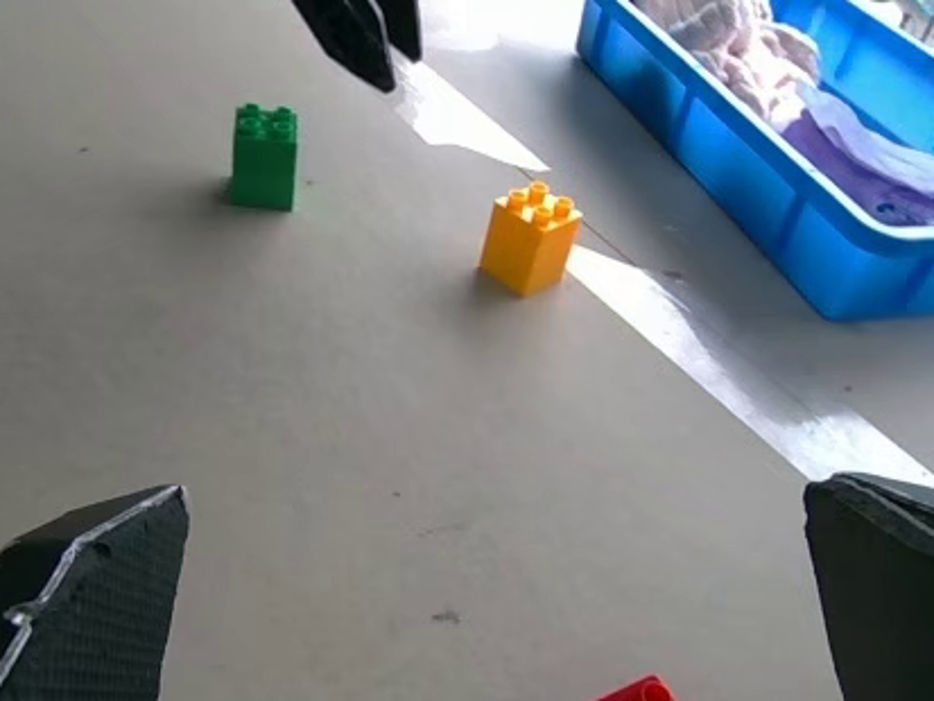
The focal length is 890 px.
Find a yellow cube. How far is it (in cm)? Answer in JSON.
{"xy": [534, 224], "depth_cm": 38.3}
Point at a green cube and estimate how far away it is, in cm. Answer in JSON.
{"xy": [267, 134], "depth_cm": 40.5}
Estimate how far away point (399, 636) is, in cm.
27.0
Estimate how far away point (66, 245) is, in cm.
38.4
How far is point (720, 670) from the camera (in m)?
0.276
